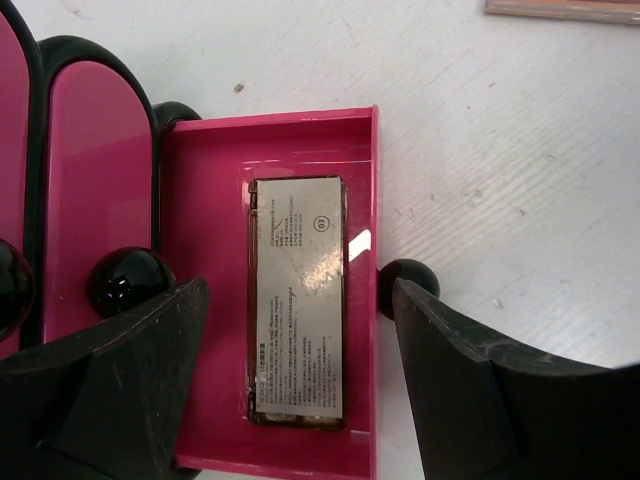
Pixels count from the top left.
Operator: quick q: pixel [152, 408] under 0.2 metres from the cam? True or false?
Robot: true
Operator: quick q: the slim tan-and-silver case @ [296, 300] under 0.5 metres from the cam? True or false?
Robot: true
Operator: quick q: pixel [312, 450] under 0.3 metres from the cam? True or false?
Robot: true
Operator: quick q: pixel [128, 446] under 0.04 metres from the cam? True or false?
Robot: false
